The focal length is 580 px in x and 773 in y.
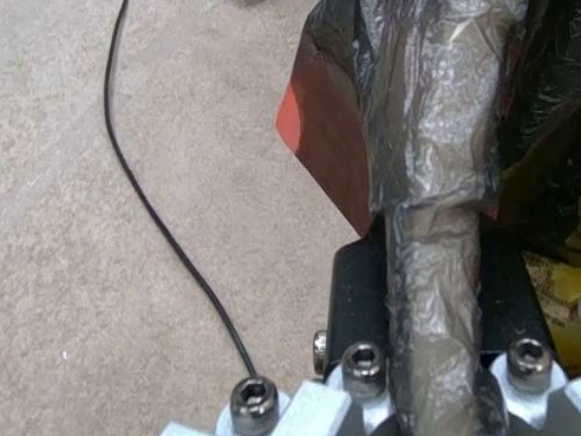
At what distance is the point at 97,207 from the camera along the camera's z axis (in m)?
0.74

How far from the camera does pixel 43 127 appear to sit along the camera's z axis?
33.02 inches

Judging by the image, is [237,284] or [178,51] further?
[178,51]

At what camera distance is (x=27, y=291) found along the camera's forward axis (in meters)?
0.70

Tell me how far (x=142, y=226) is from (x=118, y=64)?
0.25 meters

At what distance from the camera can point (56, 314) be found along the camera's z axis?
0.67m

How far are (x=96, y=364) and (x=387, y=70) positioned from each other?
1.857 ft

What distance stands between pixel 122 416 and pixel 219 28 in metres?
0.46

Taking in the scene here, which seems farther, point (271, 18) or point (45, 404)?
point (271, 18)

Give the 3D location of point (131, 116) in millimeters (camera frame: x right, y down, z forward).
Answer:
(-213, -105, 812)

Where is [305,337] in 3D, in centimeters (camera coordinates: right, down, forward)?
(1.6, 8.9, 58.4)

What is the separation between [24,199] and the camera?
77.7 centimetres

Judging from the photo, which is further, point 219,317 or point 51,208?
point 51,208

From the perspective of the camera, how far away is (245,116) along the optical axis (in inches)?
30.16

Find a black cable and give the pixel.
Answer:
(108,86)

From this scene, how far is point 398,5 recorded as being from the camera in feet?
0.43

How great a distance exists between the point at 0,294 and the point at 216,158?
0.27 m

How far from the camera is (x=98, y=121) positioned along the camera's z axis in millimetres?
821
